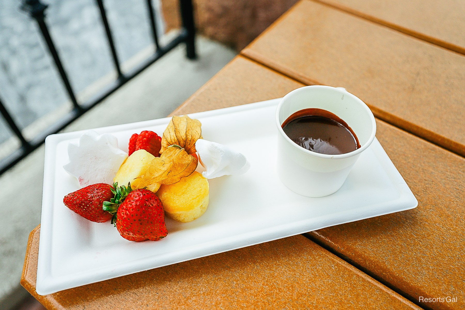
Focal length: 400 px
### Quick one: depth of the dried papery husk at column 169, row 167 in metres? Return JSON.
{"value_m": 0.272}

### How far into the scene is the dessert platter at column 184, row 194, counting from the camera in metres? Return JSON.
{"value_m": 0.278}

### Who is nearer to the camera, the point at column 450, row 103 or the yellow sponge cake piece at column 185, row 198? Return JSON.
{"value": "yellow sponge cake piece at column 185, row 198"}

